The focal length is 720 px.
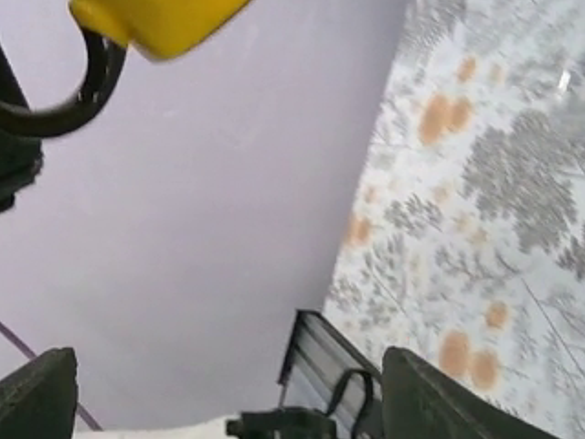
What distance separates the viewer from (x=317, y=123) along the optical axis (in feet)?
2.623

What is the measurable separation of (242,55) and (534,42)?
321 mm

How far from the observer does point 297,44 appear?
77.8 cm

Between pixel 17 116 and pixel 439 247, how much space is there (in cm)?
48.8

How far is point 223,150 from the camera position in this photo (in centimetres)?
77.7

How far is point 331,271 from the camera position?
2.759 feet

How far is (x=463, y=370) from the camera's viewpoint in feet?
1.749

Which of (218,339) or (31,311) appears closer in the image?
(31,311)

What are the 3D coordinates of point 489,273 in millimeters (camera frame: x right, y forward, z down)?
(141, 531, 40)

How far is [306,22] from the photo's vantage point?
0.776 metres

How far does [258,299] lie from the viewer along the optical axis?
820 mm

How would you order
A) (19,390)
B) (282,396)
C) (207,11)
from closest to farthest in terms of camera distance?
1. (19,390)
2. (207,11)
3. (282,396)

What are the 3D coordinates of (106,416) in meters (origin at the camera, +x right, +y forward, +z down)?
(-0.213, 0.797, 0.226)

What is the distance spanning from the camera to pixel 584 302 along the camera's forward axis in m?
0.436

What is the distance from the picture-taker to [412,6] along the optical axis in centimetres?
74.8

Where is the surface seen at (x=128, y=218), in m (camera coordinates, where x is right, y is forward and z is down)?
(-0.176, 0.763, -0.001)

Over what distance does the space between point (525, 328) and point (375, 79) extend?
0.403 m

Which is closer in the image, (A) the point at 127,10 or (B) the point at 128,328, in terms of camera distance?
(A) the point at 127,10

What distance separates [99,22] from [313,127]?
0.665 m

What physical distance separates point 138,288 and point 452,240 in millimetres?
360

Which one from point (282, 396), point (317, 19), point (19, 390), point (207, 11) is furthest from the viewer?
point (282, 396)

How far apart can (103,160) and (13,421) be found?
0.666 meters

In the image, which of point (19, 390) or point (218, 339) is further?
point (218, 339)
